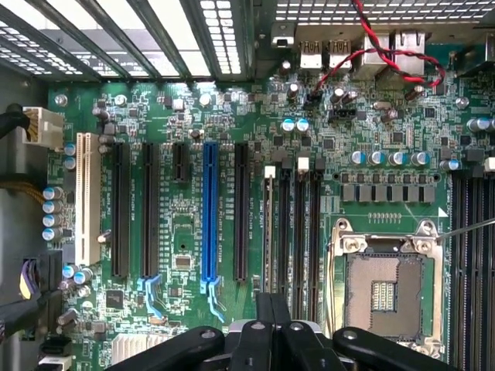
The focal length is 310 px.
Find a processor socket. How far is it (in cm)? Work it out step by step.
Location: (387, 286)
Opposite edges: (346, 286), (442, 288)
Apparent size = sqrt((442 - 346)^2 + (288 - 286)^2) = 96 px
Physical size ≈ 6.4 cm
Distance from the camera = focal length * physical size / apparent size = 310 * 6.4 / 96 = 20.7 cm
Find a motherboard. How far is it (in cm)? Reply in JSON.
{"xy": [193, 256], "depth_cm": 20.8}
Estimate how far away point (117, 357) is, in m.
0.202
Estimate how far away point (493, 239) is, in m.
0.198
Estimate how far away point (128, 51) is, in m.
0.164
